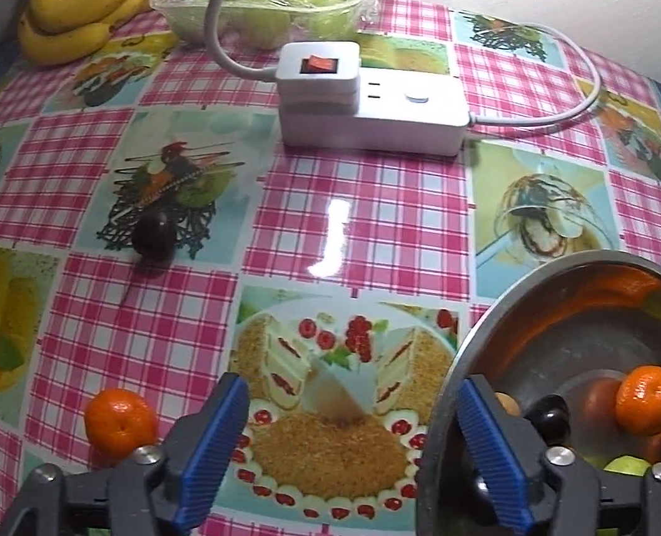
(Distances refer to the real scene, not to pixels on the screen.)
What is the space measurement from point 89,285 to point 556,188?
0.304 metres

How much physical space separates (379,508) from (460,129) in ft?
0.684

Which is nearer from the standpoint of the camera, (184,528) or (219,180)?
(184,528)

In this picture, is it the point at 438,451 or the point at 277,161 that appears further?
the point at 277,161

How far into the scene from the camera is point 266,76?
0.203 meters

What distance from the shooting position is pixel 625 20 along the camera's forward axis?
0.263 metres

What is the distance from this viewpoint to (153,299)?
0.193 meters

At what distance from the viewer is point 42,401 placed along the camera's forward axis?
16.7 centimetres

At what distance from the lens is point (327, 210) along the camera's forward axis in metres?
0.214

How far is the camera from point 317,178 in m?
0.223

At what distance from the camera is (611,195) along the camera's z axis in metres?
0.223

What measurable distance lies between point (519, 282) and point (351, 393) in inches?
3.73

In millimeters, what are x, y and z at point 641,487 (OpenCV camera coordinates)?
(72, 51, 56)

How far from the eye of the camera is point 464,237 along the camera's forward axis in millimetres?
207

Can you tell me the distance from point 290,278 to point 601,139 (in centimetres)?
26.5

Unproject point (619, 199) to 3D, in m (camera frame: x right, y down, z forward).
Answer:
(0.212, -0.052, 0.221)
